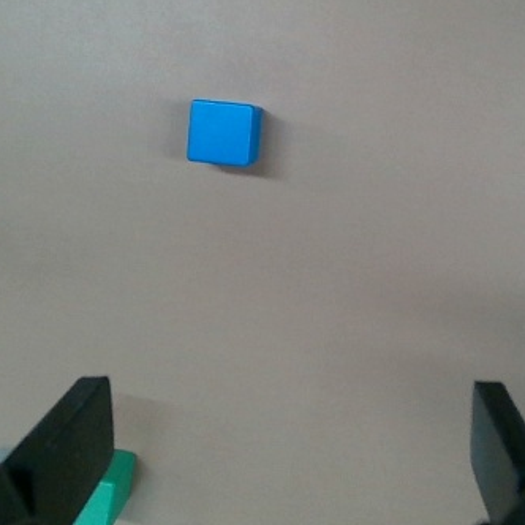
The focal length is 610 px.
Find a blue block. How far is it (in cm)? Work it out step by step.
Pixel: (225, 130)
Opposite edges: (221, 165), (227, 103)
Size in the image = sqrt((227 - 221)**2 + (165 - 103)**2) = 62 px
Physical size ~ 4.8 cm
Depth = focal length * physical size / size in the image = 610 * 4.8 / 62 = 47.2 cm
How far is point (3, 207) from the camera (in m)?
0.537
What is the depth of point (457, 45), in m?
0.519
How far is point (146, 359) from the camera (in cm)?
54.6
